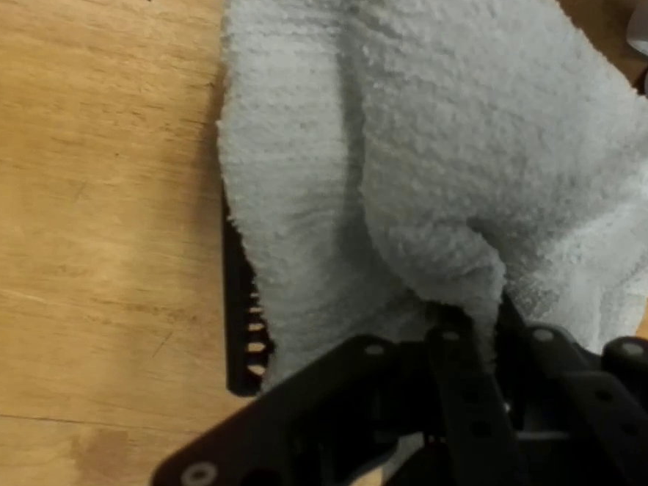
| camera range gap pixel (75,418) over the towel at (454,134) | 16.1 cm |
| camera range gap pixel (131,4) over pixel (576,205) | 9.9 cm |
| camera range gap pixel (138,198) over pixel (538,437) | 18.6 cm |
